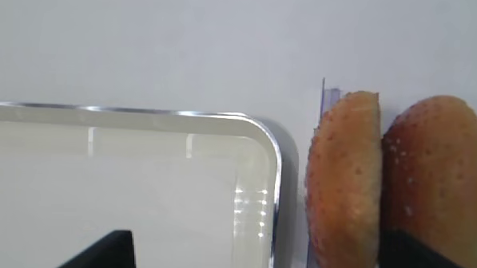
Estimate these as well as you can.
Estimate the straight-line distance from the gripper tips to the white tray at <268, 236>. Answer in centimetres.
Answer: 12.5 cm.
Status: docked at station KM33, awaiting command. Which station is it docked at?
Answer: KM33
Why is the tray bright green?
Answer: It isn't green; it's off-white.
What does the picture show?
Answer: A pale tray with a shiny rim sits beside two rounded orange-brown items that look like bread.
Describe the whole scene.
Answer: An off-white tray with a shiny rim lies on a pale surface at the left. Two rounded, speckled orange-brown items that look like bread are side by side at the right. Dark, blurry gripper tips show at the bottom edge.
